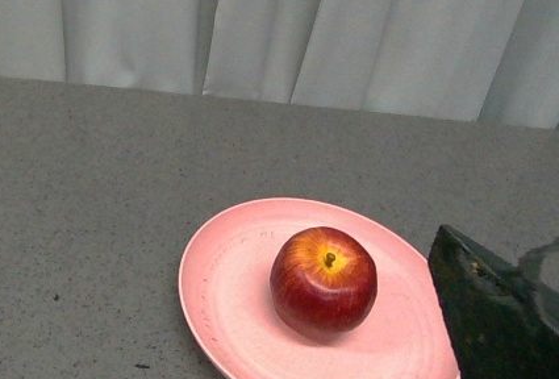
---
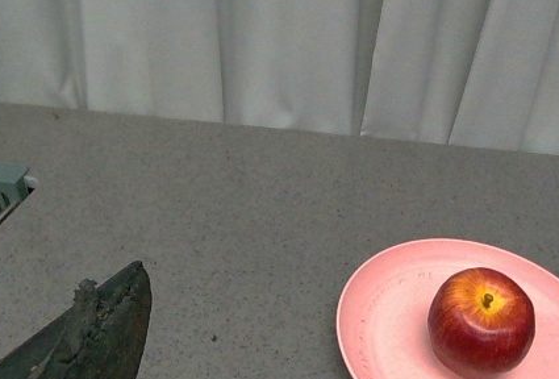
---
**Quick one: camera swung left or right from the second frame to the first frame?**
right

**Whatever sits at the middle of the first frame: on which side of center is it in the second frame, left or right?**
right

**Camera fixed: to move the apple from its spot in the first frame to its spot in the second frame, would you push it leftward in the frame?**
no

